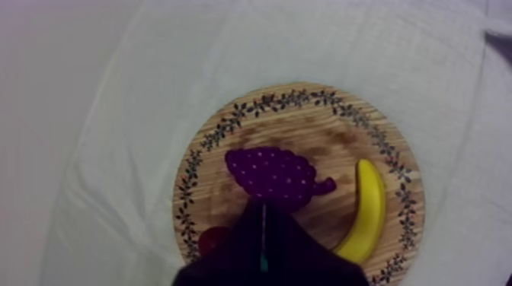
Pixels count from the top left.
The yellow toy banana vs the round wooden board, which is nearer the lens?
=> The yellow toy banana.
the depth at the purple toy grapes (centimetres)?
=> 31.6 cm.
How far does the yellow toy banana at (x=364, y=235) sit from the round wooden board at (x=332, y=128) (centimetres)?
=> 13.4 cm.
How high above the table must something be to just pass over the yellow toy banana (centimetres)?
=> 3.6 cm.
